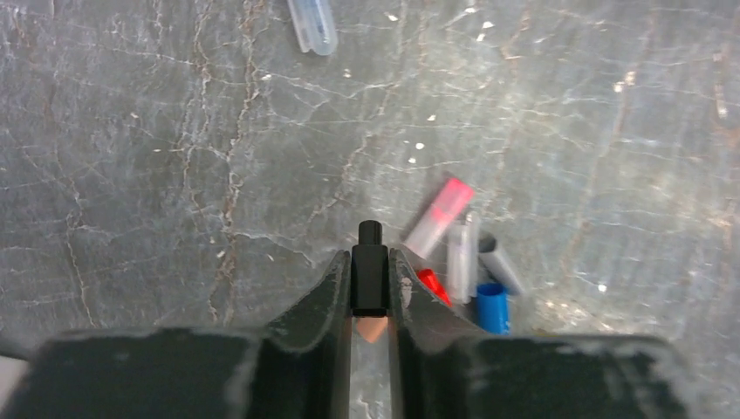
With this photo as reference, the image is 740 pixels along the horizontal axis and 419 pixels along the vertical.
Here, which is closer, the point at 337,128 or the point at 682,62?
the point at 337,128

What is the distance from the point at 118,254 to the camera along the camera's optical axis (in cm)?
16.2

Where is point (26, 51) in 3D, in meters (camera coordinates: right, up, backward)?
(-0.131, 0.060, -0.141)

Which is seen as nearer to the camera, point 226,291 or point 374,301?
point 374,301

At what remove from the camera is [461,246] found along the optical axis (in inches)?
7.11

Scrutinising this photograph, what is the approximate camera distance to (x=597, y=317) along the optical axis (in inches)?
8.31

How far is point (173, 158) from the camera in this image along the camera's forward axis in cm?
15.7

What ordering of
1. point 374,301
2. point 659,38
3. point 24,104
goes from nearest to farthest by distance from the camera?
1. point 374,301
2. point 24,104
3. point 659,38

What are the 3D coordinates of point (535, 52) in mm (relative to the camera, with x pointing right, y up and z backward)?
(74, 73, -173)

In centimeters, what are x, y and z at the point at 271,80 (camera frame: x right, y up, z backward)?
(-4.3, 5.4, -15.7)

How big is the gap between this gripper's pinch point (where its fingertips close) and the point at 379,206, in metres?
0.034

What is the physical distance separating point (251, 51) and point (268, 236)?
0.258 ft

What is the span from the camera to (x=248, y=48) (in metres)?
0.153

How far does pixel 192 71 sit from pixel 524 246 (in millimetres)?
173

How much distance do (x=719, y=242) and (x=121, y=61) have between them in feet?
1.029

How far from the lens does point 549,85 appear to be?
0.177 meters

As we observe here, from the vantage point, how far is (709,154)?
0.200 meters

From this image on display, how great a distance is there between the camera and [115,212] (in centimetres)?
15.8

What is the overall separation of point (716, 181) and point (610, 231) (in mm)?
67

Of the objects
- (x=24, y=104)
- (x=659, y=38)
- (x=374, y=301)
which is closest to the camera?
(x=374, y=301)

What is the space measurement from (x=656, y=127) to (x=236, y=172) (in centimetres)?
20.8

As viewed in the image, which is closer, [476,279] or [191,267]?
[191,267]

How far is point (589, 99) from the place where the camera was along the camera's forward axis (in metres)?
0.182

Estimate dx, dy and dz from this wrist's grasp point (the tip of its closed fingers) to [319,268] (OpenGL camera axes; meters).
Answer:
(-0.024, -0.009, -0.029)

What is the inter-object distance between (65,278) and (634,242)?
27.9cm

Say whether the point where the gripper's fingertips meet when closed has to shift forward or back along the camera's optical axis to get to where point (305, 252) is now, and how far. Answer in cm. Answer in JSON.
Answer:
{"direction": "forward", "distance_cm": 2.6}

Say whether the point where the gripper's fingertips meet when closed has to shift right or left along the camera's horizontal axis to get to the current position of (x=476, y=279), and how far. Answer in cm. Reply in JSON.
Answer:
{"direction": "right", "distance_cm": 5.3}
